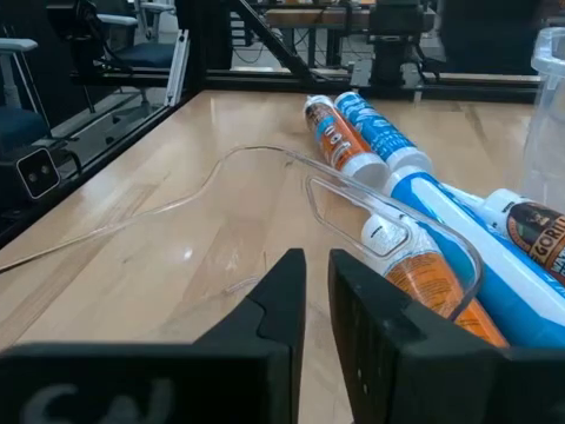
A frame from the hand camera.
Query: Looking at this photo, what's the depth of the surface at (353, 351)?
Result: 8.6 centimeters.
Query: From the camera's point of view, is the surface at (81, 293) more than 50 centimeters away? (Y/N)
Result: N.
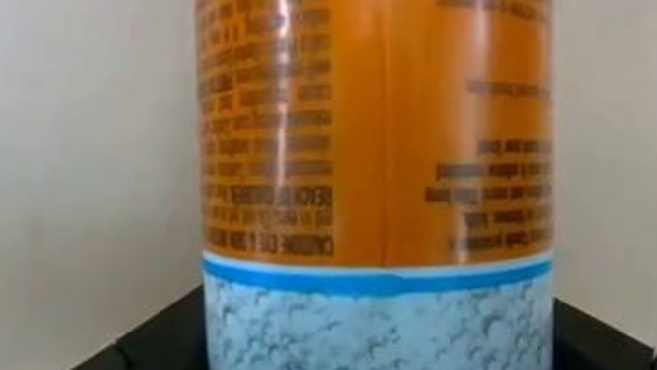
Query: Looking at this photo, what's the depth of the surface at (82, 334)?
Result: 10.6 centimeters.
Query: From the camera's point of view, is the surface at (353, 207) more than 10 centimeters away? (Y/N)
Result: N.
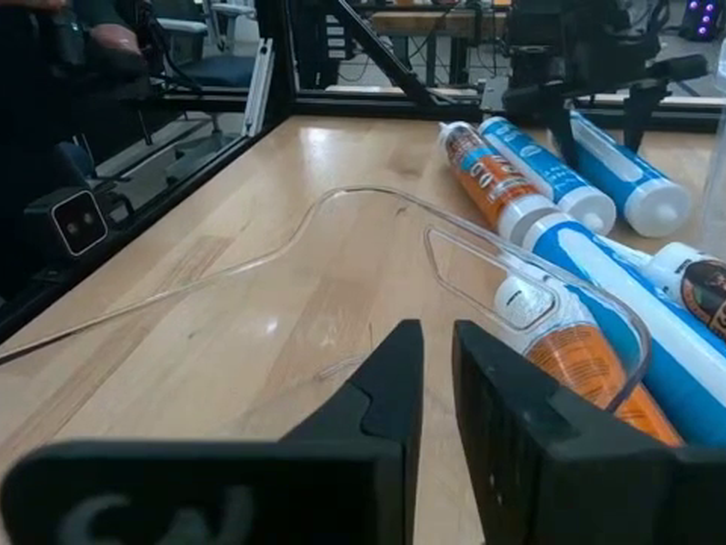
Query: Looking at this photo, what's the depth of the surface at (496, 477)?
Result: 7.8 centimeters.
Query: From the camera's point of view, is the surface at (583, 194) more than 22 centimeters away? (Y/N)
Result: Y.
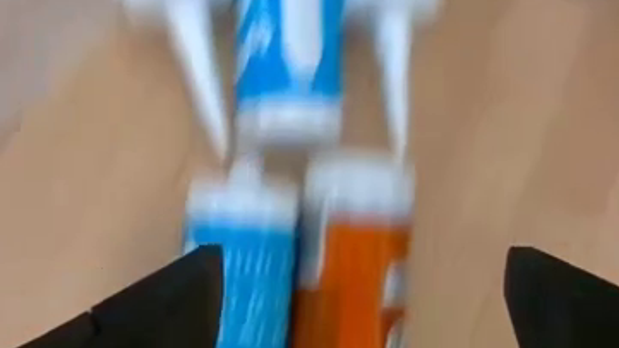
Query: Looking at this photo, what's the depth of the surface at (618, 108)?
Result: 32.4 centimeters.
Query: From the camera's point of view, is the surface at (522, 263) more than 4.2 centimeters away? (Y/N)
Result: Y.
